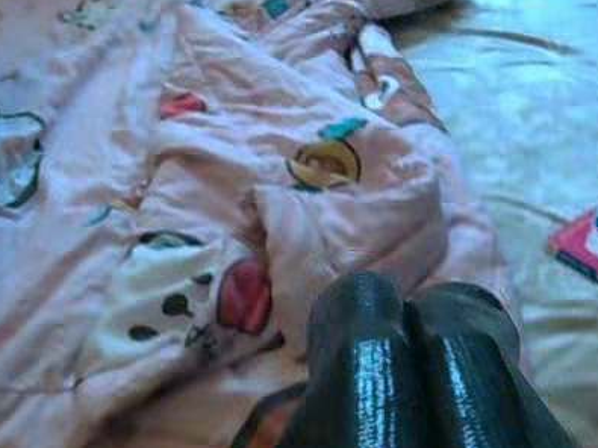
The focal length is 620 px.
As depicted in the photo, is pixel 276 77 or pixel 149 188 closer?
pixel 149 188

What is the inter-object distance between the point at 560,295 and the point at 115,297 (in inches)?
14.24

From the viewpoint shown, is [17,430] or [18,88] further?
[18,88]

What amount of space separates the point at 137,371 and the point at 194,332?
4.4 centimetres

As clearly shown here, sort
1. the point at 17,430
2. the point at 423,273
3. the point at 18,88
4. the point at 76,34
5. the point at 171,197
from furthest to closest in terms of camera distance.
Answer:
the point at 76,34, the point at 18,88, the point at 171,197, the point at 423,273, the point at 17,430

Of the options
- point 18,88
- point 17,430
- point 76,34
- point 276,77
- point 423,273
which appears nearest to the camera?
point 17,430

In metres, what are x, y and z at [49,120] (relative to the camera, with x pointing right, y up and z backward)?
(-0.297, 0.122, -0.772)

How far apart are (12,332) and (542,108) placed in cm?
65.1

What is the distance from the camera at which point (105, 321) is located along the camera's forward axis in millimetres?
451

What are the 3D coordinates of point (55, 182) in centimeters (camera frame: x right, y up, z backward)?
(-25.6, 4.2, -67.8)

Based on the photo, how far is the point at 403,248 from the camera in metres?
0.48

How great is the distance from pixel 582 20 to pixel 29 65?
2.733 feet

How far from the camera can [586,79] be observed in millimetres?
827

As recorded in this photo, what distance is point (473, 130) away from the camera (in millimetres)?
738

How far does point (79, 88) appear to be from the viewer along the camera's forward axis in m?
0.84

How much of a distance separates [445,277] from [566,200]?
0.21 meters

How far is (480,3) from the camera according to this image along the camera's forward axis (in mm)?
1062

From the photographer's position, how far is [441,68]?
34.57 inches

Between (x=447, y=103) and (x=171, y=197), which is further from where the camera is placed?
(x=447, y=103)

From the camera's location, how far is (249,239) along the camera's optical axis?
48.3 centimetres

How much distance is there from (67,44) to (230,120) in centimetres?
42.4

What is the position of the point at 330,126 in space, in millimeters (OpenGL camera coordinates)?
(32, 96, -615)

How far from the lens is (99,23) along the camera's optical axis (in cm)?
102.7
